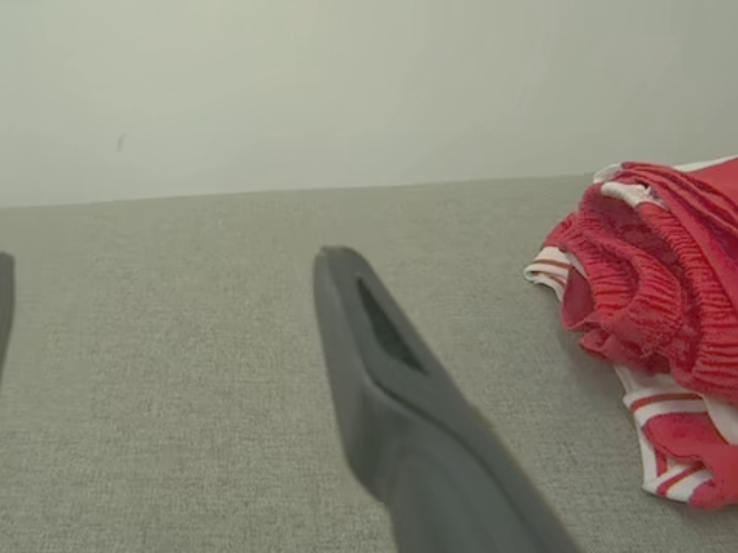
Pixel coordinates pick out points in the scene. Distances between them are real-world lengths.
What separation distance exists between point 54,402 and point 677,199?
10.46 inches

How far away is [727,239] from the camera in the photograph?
309 mm

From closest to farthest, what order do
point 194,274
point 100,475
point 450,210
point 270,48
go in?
point 100,475 < point 194,274 < point 450,210 < point 270,48

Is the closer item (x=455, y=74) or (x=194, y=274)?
(x=194, y=274)

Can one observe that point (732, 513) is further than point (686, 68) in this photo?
No

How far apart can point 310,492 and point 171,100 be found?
0.477 metres

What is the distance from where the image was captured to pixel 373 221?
0.486 m

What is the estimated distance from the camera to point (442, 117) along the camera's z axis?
699 millimetres

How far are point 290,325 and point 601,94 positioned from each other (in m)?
0.450

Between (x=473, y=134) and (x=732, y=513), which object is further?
(x=473, y=134)

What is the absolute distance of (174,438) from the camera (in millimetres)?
295

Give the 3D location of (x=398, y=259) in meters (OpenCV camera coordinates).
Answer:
(0.015, -0.010, 0.436)

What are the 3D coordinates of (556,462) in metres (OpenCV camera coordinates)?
(0.067, 0.068, 0.302)

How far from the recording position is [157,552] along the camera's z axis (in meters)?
0.253

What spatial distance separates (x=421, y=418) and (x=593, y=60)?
0.664 m

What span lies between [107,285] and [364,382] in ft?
1.105

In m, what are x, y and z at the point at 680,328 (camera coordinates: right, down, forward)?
(0.107, 0.018, 0.298)

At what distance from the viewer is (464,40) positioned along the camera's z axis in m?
0.672

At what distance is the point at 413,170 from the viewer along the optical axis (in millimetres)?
717

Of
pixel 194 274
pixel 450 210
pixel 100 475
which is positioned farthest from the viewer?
pixel 450 210

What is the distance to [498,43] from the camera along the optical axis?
2.220 feet

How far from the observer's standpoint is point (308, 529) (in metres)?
0.267

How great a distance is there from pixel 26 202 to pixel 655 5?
1.904 feet
